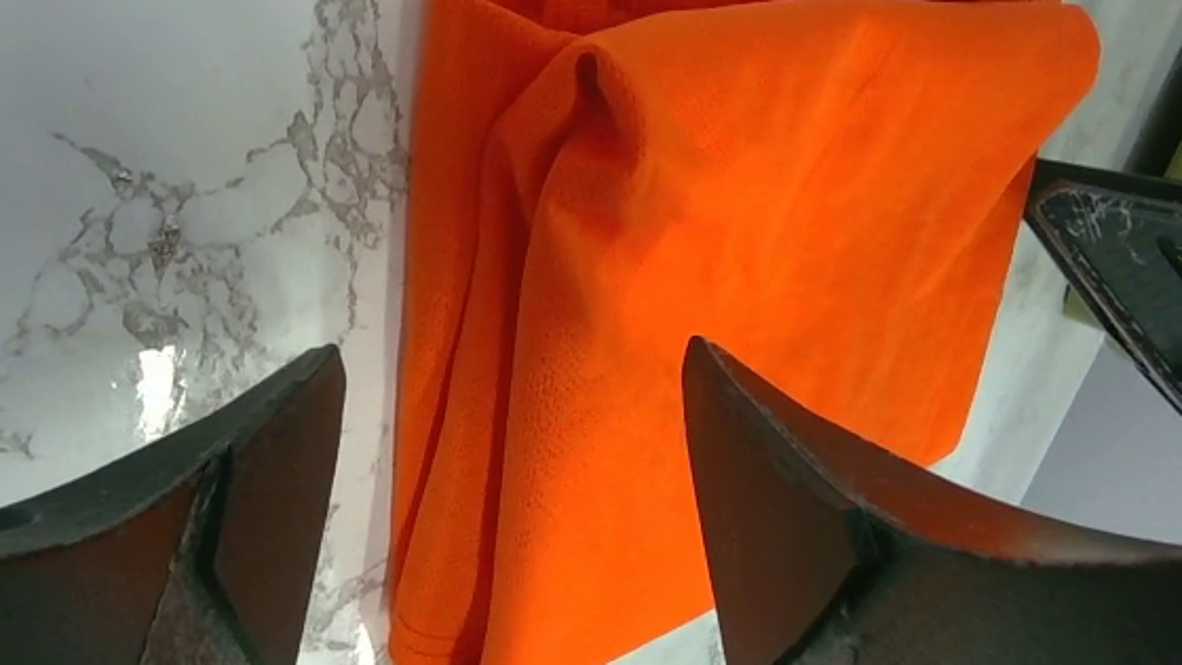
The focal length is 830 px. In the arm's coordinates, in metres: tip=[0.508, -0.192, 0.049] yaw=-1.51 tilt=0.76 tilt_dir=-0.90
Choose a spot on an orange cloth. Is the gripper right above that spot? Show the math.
Orange cloth: pixel (767, 165)
Going straight down, the gripper lands at: (427, 301)
Gap right in the image ≈ 0.069 m
Gap up in the image ≈ 0.022 m
Image right, in the arm's axes = (cos(yaw), sin(yaw)) = (cos(-1.51), sin(-1.51)) = (0.061, -0.998)
Image up, in the arm's axes = (-sin(yaw), cos(yaw)) = (0.998, 0.061)
Move = gap right * image right + gap up * image up = 0.069 * (0.061, -0.998) + 0.022 * (0.998, 0.061) = (0.026, -0.068) m
Goal = tip + move = (0.508, -0.192) + (0.026, -0.068) = (0.534, -0.260) m
Length of the move = sqrt(0.026^2 + (-0.068)^2) = 0.073 m
Lined up (within 0.02 m)? 0.073 >= 0.02, so no
